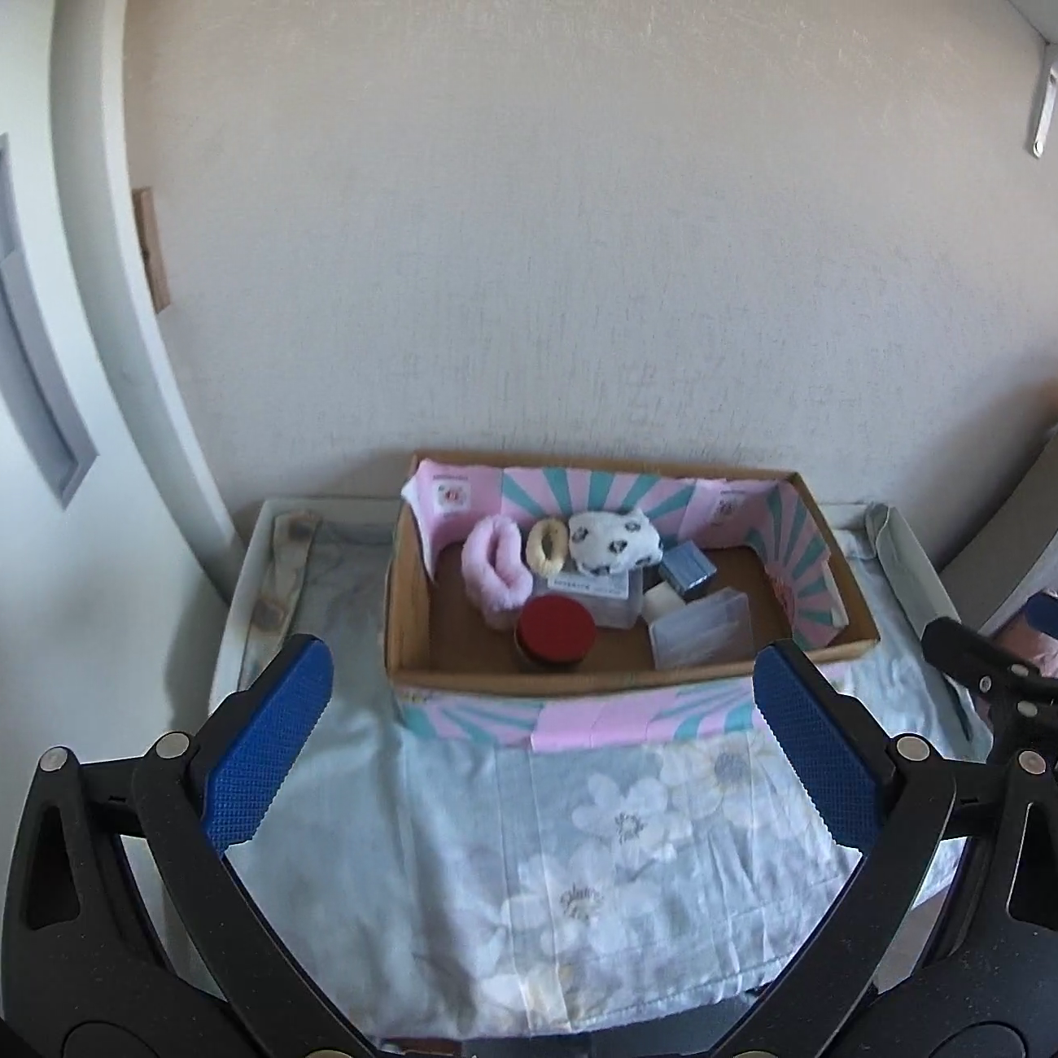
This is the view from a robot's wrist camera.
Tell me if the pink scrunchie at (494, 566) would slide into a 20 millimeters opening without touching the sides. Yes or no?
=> no
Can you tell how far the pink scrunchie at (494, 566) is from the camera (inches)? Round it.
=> approximately 15 inches
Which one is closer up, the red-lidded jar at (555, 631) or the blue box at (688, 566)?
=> the red-lidded jar
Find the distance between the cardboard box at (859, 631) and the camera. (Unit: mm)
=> approximately 317 millimeters
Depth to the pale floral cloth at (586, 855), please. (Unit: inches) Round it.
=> approximately 11 inches
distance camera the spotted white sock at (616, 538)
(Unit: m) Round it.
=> approximately 0.39 meters
